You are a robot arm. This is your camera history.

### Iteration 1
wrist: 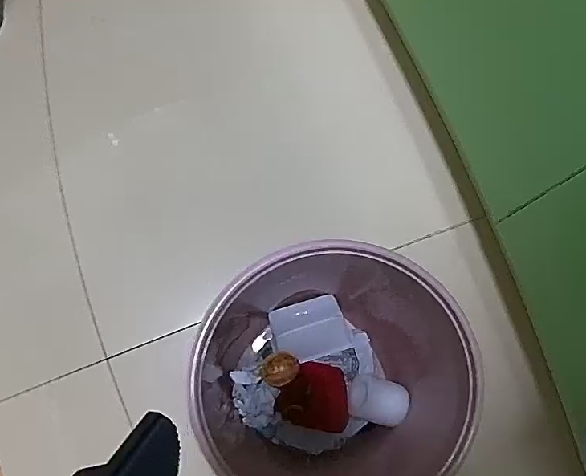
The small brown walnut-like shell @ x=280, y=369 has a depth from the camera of 44.8 cm.
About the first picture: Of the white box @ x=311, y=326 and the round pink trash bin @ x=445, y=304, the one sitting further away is the white box.
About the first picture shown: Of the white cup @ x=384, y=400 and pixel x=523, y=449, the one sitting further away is pixel x=523, y=449.

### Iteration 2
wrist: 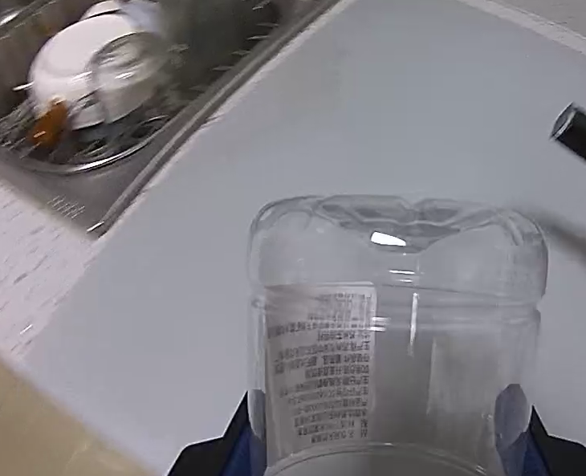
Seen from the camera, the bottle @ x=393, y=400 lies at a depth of 7.9 cm.
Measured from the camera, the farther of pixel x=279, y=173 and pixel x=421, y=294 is pixel x=279, y=173.
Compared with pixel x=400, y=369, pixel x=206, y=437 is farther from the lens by 14.8 cm.
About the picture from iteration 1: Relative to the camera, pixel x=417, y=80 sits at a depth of 63.7 cm.
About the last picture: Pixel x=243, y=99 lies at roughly 36.5 cm from the camera.
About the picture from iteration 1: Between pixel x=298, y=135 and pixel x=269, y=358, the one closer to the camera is pixel x=269, y=358.
